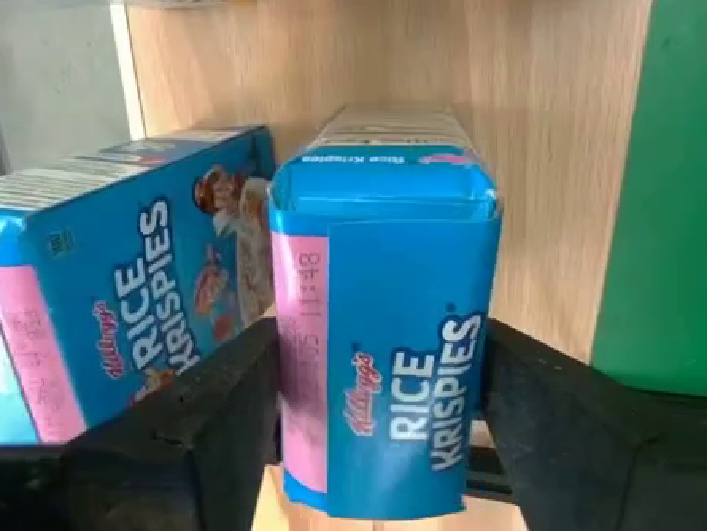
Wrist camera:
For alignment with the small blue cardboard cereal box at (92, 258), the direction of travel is left.
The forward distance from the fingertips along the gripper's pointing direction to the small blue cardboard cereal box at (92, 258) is 1.4 cm.
